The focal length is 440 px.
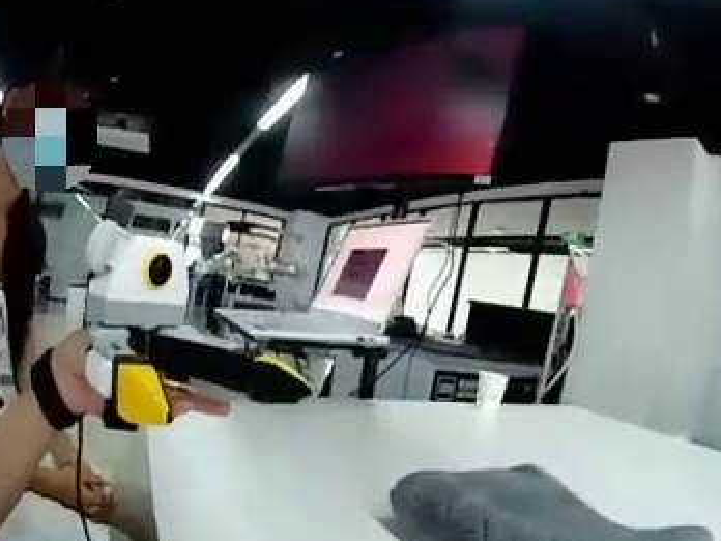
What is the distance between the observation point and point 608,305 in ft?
8.352

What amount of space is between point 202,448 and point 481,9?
2694mm

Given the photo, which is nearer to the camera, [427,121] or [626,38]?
[427,121]

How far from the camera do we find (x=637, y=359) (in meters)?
2.278

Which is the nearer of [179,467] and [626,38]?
[179,467]

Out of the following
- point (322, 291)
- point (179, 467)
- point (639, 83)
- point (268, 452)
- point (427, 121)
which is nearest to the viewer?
point (179, 467)

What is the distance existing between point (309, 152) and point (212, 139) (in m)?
4.804

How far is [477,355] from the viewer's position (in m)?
2.747

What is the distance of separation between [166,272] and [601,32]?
265.8 centimetres

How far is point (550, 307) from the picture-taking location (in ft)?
12.173

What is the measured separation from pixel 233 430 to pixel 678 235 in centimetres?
275.4

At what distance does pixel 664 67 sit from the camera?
79.28 inches

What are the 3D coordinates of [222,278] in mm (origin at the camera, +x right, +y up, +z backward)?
(-1772, -25, -5433)

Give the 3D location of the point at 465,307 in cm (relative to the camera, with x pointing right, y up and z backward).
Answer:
(114.1, -40.5, -467.9)

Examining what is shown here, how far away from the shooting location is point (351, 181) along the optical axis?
0.916 m

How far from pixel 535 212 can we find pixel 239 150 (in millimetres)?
3528

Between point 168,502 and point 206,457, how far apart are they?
11.5 centimetres

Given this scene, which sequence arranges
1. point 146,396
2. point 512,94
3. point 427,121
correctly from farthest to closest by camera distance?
1. point 427,121
2. point 512,94
3. point 146,396

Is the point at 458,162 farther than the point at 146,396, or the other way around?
the point at 458,162

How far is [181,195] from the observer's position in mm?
6729

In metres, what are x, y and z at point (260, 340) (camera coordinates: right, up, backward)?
(-0.158, -0.100, -0.664)

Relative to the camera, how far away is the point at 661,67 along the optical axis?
79.91 inches

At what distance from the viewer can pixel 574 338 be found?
269.8cm
